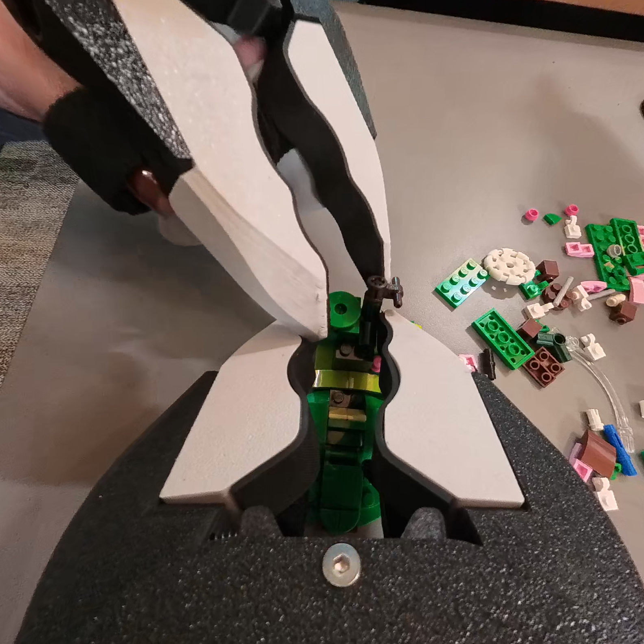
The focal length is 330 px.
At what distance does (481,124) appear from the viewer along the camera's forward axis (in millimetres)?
246

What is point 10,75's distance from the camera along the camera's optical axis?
100 mm

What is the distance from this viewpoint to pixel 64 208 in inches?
42.51

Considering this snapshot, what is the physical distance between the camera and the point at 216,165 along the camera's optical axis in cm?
8.1

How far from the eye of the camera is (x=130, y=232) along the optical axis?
0.19 m

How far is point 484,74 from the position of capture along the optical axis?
0.889ft

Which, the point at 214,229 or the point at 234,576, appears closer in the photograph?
the point at 234,576

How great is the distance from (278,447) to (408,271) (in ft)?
0.47

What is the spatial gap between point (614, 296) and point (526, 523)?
201 millimetres

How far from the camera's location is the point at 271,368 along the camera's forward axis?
0.09m

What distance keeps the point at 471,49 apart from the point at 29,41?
0.32 metres

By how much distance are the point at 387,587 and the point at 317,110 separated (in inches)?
4.82

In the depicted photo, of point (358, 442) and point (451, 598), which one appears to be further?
point (358, 442)

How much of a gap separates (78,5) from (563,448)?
0.719 ft

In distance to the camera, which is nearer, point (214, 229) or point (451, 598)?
point (451, 598)

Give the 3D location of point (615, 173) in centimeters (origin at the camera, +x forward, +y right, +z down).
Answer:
(23.2, 21.7, -10.8)

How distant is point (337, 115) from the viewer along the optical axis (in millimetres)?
113

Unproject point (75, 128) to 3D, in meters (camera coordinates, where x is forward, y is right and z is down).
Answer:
(0.093, -0.063, -0.050)

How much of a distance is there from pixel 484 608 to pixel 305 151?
12.9 centimetres

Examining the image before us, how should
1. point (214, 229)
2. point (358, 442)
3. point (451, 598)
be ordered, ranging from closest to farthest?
point (451, 598)
point (214, 229)
point (358, 442)

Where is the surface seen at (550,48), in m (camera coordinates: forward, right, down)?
(0.294, 0.208, -0.244)

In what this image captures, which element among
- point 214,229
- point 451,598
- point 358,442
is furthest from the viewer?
point 358,442

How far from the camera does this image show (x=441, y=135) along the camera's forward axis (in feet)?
0.78
